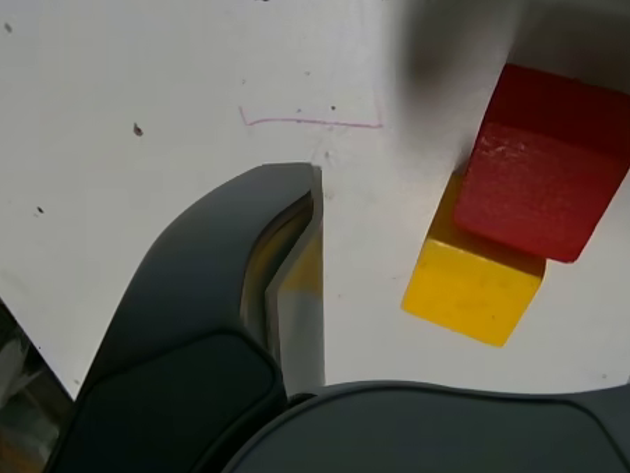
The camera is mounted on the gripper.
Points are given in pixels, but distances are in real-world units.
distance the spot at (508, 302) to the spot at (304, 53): 4.4 inches
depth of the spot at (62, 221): 13.1 inches
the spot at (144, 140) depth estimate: 10.2 inches
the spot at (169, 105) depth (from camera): 9.4 inches
